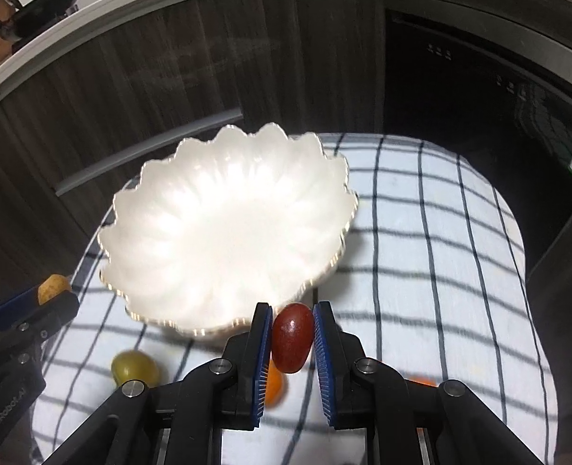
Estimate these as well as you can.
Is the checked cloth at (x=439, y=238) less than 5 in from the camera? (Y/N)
N
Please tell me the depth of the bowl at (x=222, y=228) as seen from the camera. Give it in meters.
0.349 m
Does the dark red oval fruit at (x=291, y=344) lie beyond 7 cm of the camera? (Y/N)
Y
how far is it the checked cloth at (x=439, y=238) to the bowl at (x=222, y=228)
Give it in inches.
10.1 in
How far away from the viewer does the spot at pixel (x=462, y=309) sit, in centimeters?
23.6 cm
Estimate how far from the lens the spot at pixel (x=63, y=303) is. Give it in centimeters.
13.4 cm
